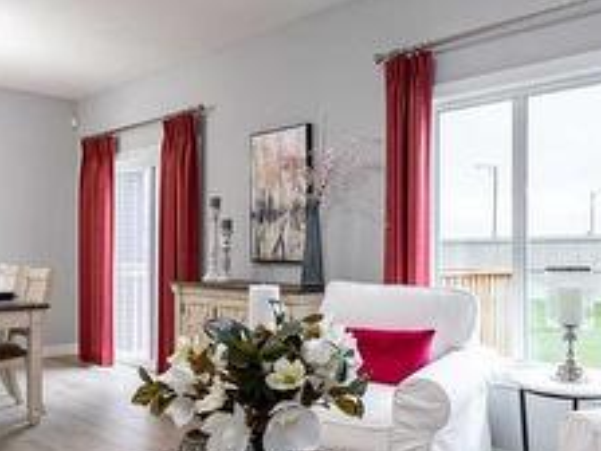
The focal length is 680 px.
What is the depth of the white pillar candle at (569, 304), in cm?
262.5
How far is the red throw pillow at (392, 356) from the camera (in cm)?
296.3
